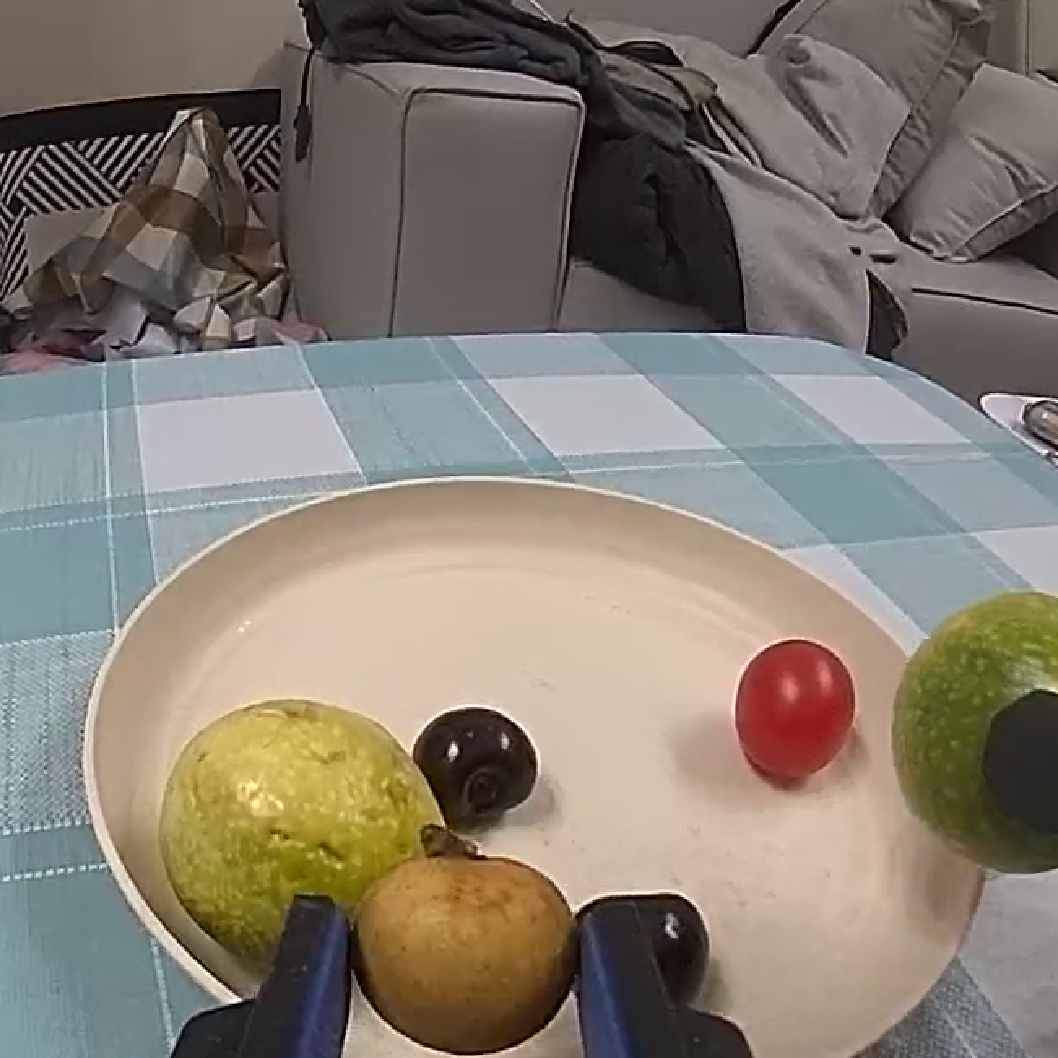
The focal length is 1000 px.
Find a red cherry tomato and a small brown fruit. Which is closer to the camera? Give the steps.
Red cherry tomato: pixel (795, 712), depth ≈ 21.8 cm
Small brown fruit: pixel (467, 961), depth ≈ 11.3 cm
Comparison: 11.3 < 21.8
Closer to the camera: small brown fruit
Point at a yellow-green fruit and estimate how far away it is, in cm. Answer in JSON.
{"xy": [288, 847], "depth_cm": 15.2}
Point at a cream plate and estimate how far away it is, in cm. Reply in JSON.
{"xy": [491, 563], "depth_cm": 28.7}
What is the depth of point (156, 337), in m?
1.364
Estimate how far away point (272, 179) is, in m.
1.460
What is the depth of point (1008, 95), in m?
1.196
